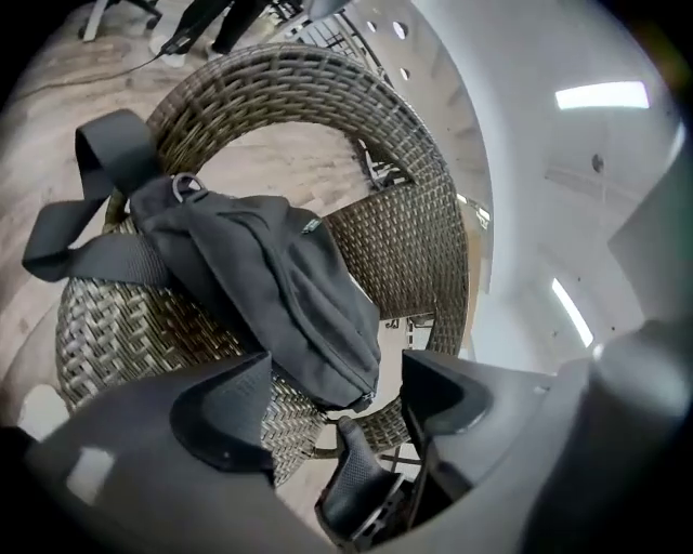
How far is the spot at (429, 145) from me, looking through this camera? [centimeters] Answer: Approx. 21 centimeters.
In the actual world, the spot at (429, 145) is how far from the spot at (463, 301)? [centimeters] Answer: Approx. 32 centimeters.
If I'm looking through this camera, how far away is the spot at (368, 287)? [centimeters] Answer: Approx. 36 centimeters.
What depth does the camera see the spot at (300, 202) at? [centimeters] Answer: Approx. 93 centimeters.
